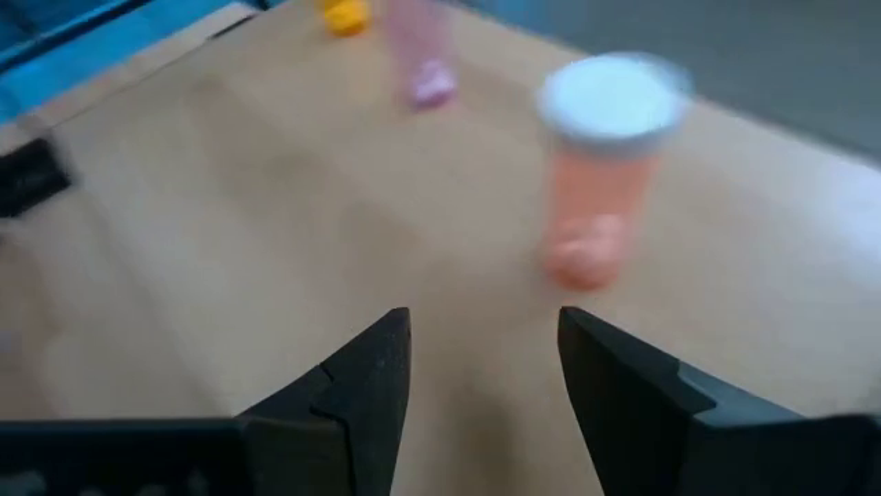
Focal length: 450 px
the salmon bottle seen at (606,170) less than 11 cm from the end effector fingertips
Write 1 for yes and 0 for no.
1

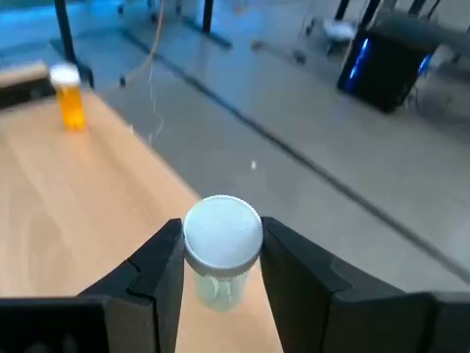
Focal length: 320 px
the white-capped bottle seen at (221,245) less than 2.5 cm from the end effector fingertips
Write 1 for yes and 0 for no.
1

